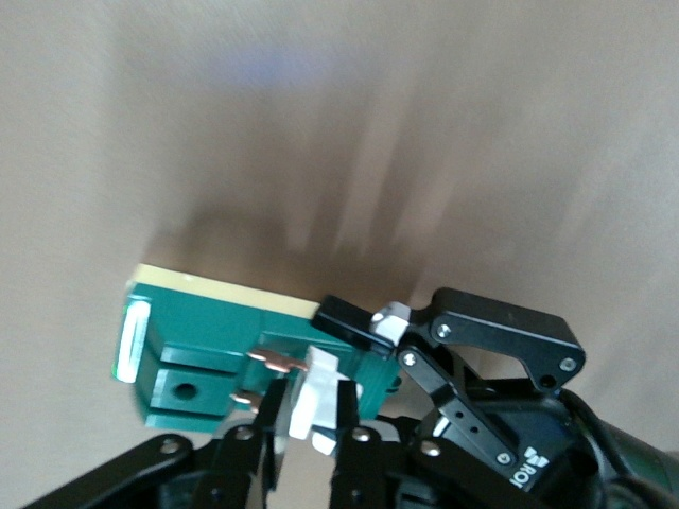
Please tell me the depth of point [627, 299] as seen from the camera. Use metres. roughly 0.230 metres
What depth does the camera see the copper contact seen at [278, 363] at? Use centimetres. roughly 15.6 centimetres
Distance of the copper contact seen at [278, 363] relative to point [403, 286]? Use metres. roughly 0.075 metres
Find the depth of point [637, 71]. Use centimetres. roughly 17.4 centimetres
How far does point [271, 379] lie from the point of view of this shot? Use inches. roughly 6.2 inches
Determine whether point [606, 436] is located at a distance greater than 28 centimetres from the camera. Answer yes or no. no
